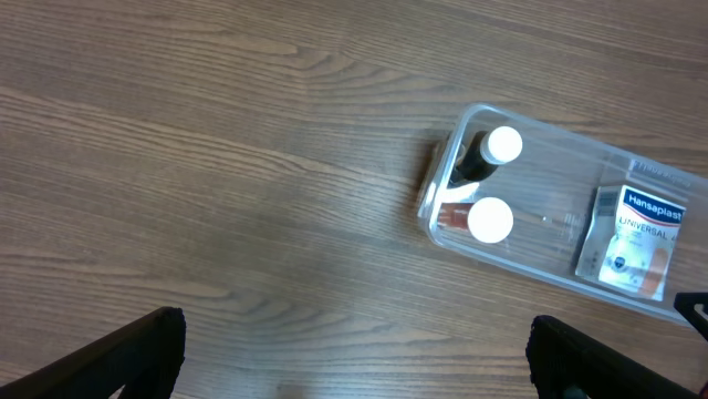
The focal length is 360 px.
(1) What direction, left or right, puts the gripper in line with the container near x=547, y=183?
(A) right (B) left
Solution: A
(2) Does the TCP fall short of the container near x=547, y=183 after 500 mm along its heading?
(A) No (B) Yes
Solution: A
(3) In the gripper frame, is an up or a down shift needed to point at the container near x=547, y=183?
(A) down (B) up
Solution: A
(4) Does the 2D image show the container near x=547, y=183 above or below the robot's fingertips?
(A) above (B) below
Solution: A
